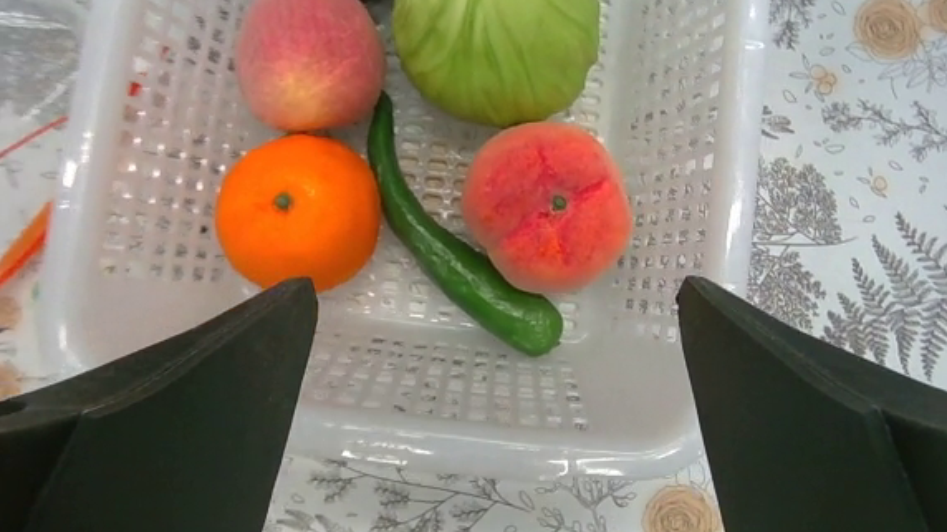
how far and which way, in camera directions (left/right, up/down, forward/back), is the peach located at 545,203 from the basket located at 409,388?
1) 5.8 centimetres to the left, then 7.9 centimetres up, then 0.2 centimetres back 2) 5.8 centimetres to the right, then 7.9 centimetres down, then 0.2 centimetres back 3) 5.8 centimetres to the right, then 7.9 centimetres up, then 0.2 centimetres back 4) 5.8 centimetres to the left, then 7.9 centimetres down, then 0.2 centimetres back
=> 3
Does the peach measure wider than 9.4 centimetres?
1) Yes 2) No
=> 2
